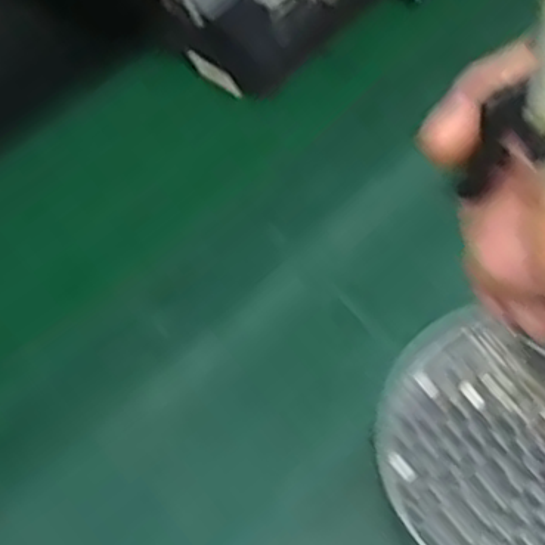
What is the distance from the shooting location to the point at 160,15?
510 millimetres

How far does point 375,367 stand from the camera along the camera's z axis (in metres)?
0.390

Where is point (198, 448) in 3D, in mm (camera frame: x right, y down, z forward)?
(-28, 67, 380)

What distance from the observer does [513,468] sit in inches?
13.71

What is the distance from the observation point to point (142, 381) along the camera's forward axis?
0.399 meters

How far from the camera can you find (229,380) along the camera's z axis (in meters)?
0.394

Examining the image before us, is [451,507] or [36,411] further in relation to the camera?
[36,411]

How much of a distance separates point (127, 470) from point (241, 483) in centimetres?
4.4

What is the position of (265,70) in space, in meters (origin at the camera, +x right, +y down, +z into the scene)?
(-0.004, -0.101, 0.478)

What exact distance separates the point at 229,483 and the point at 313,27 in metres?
0.238

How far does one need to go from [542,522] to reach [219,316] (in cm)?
15.4

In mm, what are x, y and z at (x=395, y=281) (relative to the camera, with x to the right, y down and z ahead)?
(52, 4, 407)

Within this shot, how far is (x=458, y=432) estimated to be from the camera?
0.359 m

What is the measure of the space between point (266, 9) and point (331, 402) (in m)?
0.214

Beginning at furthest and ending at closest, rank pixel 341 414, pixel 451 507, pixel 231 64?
pixel 231 64 > pixel 341 414 > pixel 451 507

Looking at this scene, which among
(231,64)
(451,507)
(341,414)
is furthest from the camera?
(231,64)

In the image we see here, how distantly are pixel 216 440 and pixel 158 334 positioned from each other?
55 millimetres

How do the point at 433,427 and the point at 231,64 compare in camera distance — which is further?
the point at 231,64

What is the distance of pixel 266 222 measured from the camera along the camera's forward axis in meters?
0.429

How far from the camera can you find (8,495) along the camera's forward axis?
38.1cm

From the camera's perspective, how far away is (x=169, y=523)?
36.5cm

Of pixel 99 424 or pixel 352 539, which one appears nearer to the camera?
pixel 352 539

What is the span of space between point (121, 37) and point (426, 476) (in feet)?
0.958
